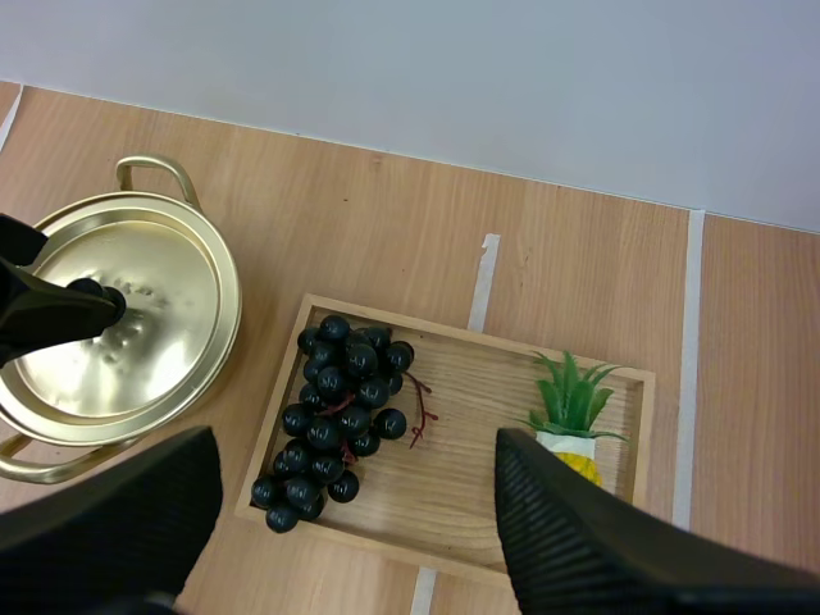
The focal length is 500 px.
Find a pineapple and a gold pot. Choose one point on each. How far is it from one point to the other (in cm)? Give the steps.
Pineapple: at (573, 402), depth ≈ 30.8 cm
Gold pot: at (98, 391), depth ≈ 30.3 cm
Gap across the image ≈ 29.4 cm
Depth gap = 30.8 − 30.3 = 0.5 cm
Distance = √(gap across the image² + depth gap²) = √(29.4² + 0.5²) = 29.4 cm
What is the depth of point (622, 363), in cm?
37.7
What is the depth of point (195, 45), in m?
0.36
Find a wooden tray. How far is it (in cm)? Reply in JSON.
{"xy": [423, 511], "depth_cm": 33.9}
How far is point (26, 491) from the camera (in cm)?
35.3
